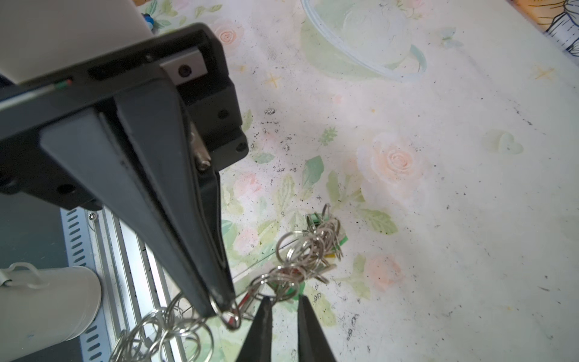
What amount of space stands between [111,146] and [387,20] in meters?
0.48

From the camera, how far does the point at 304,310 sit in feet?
0.26

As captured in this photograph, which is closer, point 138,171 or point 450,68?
point 138,171

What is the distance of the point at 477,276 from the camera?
25.9cm

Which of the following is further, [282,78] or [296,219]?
[282,78]

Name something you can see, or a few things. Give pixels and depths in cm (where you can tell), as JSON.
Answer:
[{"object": "clear shallow bowl", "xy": [361, 41]}, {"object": "white cup", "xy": [47, 306], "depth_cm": 23.0}]

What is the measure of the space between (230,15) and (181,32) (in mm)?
419

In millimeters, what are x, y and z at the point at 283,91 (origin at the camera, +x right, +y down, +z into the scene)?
(0, -163, 353)

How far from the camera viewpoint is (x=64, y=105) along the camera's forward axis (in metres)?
0.07

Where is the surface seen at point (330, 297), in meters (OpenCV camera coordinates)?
(0.061, 0.131, 0.268)

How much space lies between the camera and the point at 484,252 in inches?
10.45

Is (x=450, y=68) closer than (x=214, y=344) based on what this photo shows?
No

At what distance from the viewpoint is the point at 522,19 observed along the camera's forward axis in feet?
1.14

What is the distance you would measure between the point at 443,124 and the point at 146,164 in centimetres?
39.2

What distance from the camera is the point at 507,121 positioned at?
1.003 feet

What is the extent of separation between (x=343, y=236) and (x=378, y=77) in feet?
0.85

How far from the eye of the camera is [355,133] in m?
0.32

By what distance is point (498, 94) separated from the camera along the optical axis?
318 mm
